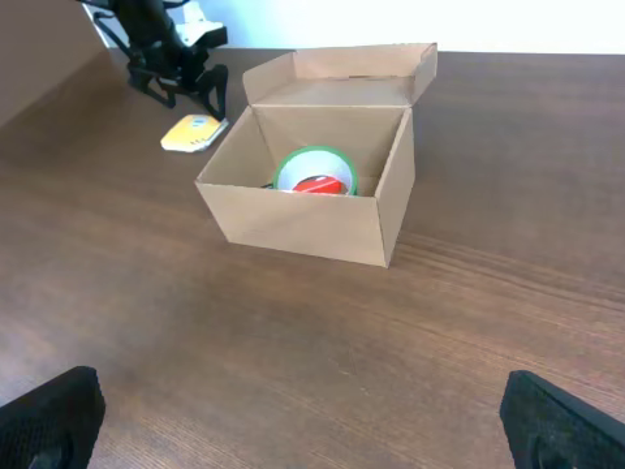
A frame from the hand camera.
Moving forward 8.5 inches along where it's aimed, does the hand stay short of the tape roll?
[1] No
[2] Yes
2
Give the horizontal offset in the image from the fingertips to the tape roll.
right 0.4 inches
